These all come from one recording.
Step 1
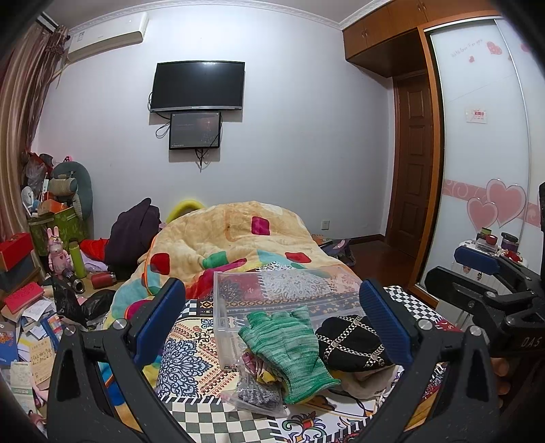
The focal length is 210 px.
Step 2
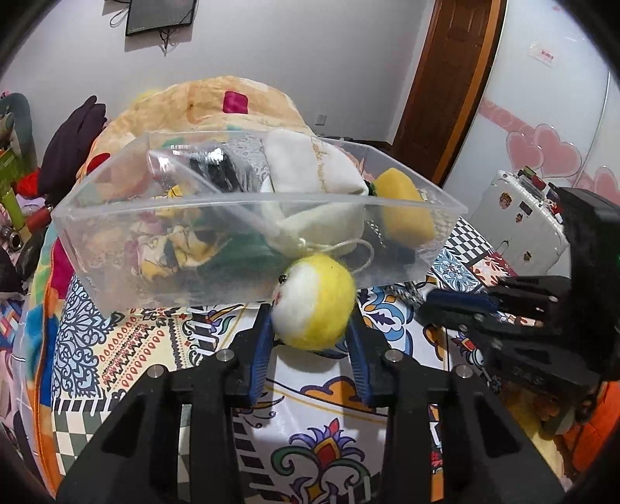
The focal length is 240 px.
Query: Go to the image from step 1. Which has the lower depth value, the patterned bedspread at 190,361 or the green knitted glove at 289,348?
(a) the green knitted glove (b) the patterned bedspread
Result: (a) the green knitted glove
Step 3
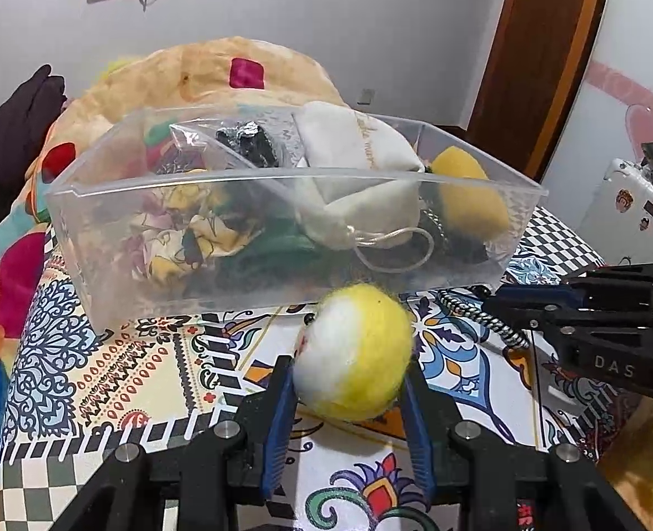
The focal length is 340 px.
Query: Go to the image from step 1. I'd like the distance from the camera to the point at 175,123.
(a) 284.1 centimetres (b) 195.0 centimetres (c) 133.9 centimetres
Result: (c) 133.9 centimetres
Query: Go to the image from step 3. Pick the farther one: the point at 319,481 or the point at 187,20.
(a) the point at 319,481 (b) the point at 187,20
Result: (b) the point at 187,20
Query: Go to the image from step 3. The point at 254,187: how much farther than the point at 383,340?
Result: 2.7 centimetres.
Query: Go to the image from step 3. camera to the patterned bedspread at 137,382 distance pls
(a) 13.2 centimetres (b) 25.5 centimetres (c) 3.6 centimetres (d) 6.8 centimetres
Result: (a) 13.2 centimetres
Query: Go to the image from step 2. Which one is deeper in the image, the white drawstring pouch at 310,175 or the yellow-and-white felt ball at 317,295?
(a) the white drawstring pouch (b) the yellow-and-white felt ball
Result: (a) the white drawstring pouch
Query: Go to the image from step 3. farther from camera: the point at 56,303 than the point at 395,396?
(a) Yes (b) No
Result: (a) Yes
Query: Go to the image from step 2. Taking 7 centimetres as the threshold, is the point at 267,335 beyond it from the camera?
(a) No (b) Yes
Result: (b) Yes
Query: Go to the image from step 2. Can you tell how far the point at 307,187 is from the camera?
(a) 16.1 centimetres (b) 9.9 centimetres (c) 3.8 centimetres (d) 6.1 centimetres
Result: (a) 16.1 centimetres
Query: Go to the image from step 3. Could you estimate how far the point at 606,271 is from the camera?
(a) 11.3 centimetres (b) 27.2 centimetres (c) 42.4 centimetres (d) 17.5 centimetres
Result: (d) 17.5 centimetres
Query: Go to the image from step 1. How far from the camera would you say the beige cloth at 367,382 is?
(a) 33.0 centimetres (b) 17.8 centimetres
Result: (b) 17.8 centimetres
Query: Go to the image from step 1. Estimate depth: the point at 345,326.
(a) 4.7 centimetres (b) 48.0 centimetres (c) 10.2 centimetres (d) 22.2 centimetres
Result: (d) 22.2 centimetres
